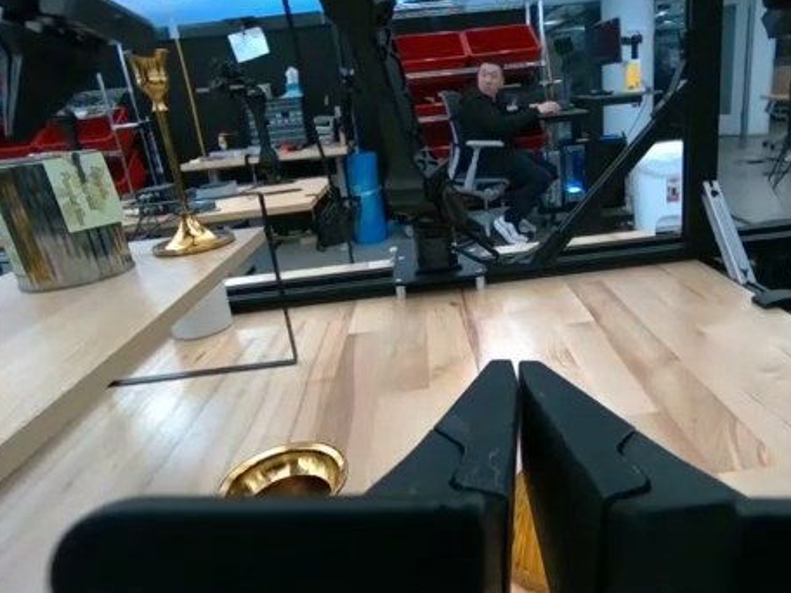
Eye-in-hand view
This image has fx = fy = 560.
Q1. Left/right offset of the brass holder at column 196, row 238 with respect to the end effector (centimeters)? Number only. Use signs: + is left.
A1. 24.1

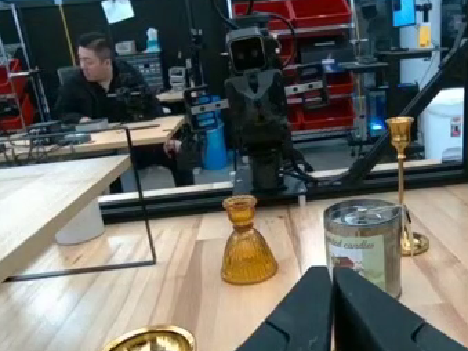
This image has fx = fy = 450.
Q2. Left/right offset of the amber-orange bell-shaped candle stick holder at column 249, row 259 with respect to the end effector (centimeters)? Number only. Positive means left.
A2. 5.9

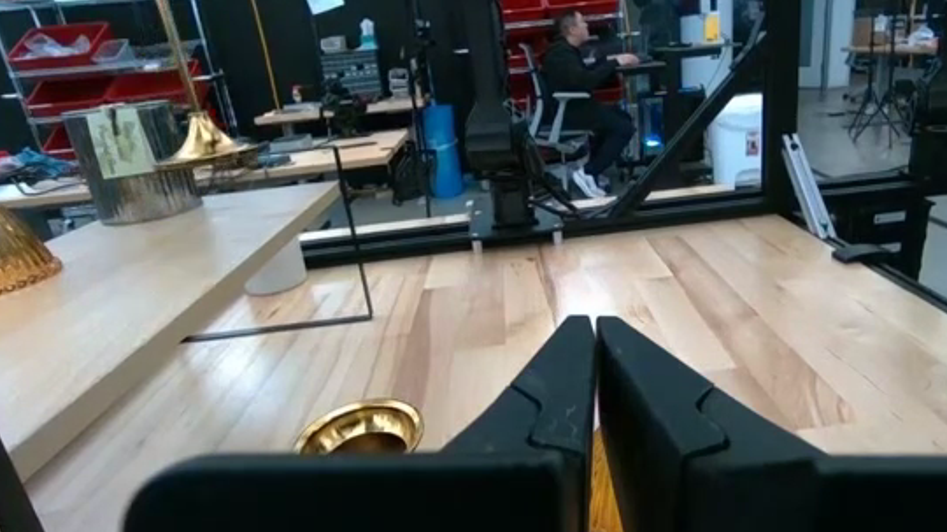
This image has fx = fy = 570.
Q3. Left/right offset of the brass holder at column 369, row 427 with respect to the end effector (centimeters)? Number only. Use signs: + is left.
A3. 12.0

